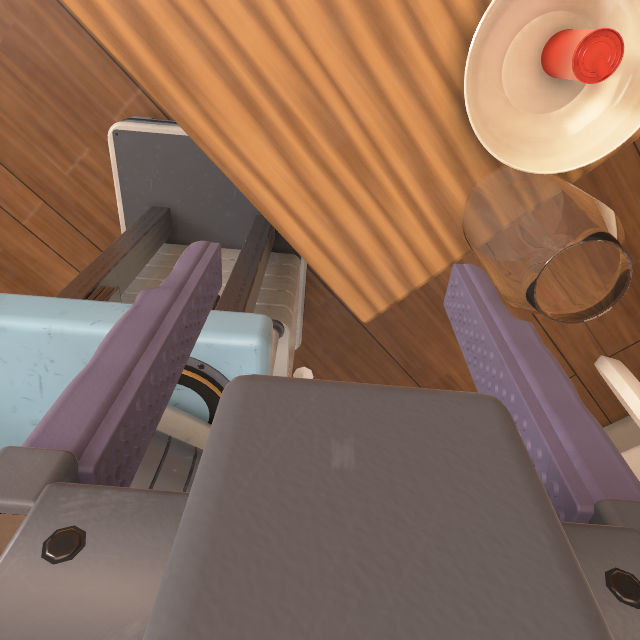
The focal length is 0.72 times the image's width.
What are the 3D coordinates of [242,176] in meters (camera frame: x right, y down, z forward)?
(-0.122, -0.226, 0.737)

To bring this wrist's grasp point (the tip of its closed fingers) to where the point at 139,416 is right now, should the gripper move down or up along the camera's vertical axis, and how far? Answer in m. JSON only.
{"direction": "down", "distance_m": 0.036}

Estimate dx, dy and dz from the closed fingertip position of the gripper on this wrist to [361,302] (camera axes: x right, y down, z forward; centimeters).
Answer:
(7.0, -1.5, 68.1)

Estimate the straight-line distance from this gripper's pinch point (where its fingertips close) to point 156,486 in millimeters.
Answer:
216

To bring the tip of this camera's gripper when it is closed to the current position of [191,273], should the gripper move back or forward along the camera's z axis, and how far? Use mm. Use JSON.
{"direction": "back", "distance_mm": 28}

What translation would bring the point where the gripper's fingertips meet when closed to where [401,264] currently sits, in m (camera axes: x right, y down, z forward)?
(0.135, -0.079, 0.641)

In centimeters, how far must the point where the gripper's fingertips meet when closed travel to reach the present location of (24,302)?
35.4

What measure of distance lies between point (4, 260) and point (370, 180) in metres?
1.541

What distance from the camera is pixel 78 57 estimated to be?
1.346 meters

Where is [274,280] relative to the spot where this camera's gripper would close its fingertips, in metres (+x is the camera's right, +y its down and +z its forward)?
(-0.126, -0.088, 1.074)

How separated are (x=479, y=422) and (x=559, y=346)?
1996 millimetres

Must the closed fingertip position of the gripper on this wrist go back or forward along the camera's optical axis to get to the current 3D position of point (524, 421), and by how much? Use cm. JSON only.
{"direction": "back", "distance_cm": 6.8}

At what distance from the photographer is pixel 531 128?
0.677 metres

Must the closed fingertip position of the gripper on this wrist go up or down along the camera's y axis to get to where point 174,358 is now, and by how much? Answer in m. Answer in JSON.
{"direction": "down", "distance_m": 0.026}

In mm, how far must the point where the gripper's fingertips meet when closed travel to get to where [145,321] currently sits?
74

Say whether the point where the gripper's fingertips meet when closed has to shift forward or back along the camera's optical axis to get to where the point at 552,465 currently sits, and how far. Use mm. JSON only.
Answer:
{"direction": "back", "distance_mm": 80}

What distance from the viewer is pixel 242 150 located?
0.717 metres

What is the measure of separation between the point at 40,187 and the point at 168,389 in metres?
1.740

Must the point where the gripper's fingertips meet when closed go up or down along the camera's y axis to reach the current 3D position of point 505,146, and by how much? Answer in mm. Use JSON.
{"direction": "up", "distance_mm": 232}

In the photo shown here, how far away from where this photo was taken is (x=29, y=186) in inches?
60.74
